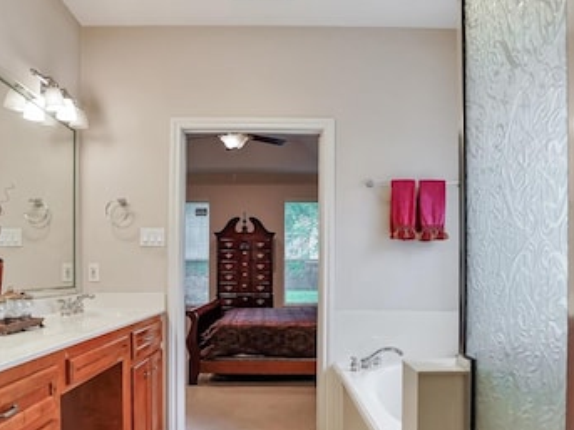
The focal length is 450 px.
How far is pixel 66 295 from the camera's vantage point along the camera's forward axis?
264 cm

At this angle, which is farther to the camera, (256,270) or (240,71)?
(256,270)

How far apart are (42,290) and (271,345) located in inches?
89.7

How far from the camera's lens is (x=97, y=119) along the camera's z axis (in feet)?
9.73

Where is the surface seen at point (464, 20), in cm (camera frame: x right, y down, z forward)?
(44, -48, 120)

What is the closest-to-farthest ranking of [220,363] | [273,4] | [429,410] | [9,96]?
[429,410] → [9,96] → [273,4] → [220,363]

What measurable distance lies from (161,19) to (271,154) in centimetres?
335

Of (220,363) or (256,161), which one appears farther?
(256,161)

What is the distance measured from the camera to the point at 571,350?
643 millimetres

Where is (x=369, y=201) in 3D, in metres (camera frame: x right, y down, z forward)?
(0.53, -0.07, 2.97)

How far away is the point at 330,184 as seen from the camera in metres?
2.94

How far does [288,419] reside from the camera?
320 centimetres

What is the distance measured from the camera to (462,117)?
115 cm

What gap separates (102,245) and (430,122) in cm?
228

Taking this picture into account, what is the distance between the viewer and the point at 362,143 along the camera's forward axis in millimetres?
3001

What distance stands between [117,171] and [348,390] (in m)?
1.97

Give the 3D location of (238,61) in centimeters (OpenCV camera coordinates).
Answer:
(-32, -98, 302)

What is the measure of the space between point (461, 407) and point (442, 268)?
206 centimetres

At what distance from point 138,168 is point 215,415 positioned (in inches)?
75.2

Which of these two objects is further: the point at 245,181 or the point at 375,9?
the point at 245,181

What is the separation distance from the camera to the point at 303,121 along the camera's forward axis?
299 cm

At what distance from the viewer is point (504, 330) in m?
0.88

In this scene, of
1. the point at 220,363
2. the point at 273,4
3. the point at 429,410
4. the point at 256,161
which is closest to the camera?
the point at 429,410
